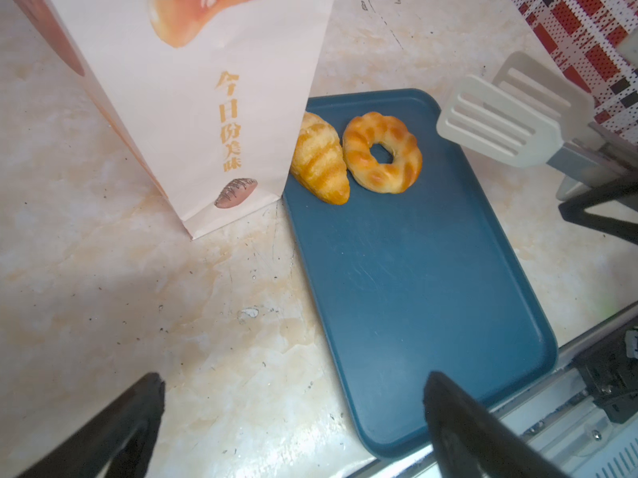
1. To get the tool pointing straight at the croissant seen at (318, 166), which way do I go and by how much? Round it. Answer in a sentence.
3cm right and 2cm up should do it.
2. Please estimate how far the croissant seen at (318, 166) lies ahead of the gripper tips along its pointing axis. Round it. Tell me briefly.
23cm ahead.
3. What move in the plane at right angles to the fingers makes the tool tip face the paper bag seen at (195, 73) head-on? Round it. Reply in plain English.
Needs 4cm left and 9cm up to point at the paper bag seen at (195, 73).
4. Tell me the along-axis distance from the gripper's tips to the paper bag seen at (195, 73). Round it. Tell me briefly.
About 8cm.
